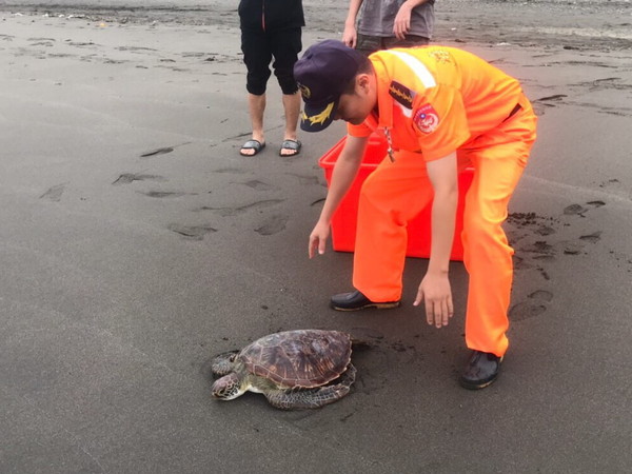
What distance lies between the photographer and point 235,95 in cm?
561

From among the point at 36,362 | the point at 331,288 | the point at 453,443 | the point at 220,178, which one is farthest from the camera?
the point at 220,178

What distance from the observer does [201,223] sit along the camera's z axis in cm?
327

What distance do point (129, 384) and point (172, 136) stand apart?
2861 millimetres

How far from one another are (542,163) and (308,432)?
2.70 m

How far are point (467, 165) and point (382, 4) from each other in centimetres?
133

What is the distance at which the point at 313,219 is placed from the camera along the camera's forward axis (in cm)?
328

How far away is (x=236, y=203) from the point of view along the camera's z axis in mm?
3477

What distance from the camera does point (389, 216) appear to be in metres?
2.35

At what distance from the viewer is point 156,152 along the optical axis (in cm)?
430

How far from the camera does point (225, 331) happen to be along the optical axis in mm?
2426

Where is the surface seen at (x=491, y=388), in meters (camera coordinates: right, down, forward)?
(0.63, 0.55, 2.09)

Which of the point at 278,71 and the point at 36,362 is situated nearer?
the point at 36,362

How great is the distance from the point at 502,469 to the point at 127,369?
1.38m

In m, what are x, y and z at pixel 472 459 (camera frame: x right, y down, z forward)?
(0.49, 0.69, 1.80)

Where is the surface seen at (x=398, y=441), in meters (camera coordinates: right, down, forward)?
(0.27, 0.66, 1.87)

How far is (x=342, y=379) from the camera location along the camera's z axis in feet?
7.03

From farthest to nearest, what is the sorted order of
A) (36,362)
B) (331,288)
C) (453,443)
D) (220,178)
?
(220,178) → (331,288) → (36,362) → (453,443)

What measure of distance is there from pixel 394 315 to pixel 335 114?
1.05m

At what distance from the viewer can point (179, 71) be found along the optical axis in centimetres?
655

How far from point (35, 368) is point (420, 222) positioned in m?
1.77

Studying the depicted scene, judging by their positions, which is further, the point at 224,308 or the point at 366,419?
the point at 224,308
